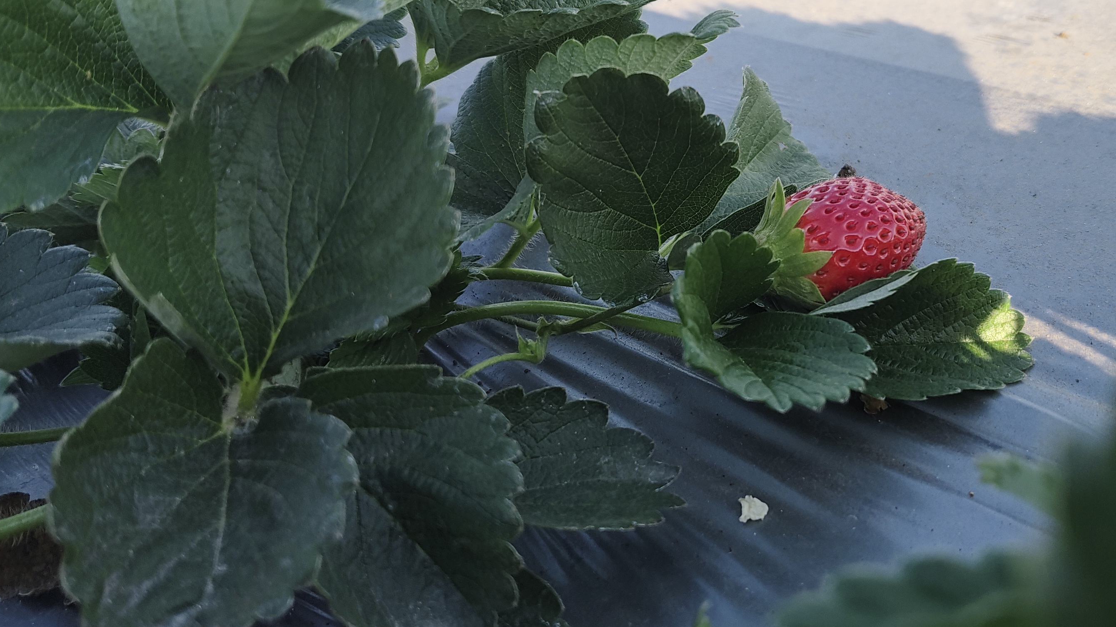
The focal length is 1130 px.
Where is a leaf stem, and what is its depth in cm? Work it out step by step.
Location: (560, 310)
Edges: (449, 314), (683, 327)
Apparent size = √((683 − 449)² + (327 − 314)²) = 234 px
True size ≈ 5.9 cm
Distance from the camera = focal length × true size ÷ apparent size = 1130 × 5.9 ÷ 234 = 28.5 cm
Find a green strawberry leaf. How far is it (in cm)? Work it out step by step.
Location: (290, 211)
Edges: (140, 297), (440, 130)
Apparent size = √((440 − 140)² + (297 − 130)²) = 343 px
True size ≈ 6.7 cm
Distance from the camera = focal length × true size ÷ apparent size = 1130 × 6.7 ÷ 343 = 22.1 cm
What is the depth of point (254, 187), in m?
0.223
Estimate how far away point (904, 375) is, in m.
0.289
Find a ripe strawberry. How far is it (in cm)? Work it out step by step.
Location: (858, 232)
Edges: (799, 223), (921, 240)
Apparent size = √((921 − 799)² + (240 − 223)²) = 123 px
True size ≈ 3.3 cm
Distance from the camera = focal length × true size ÷ apparent size = 1130 × 3.3 ÷ 123 = 30.3 cm
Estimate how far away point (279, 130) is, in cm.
22.3
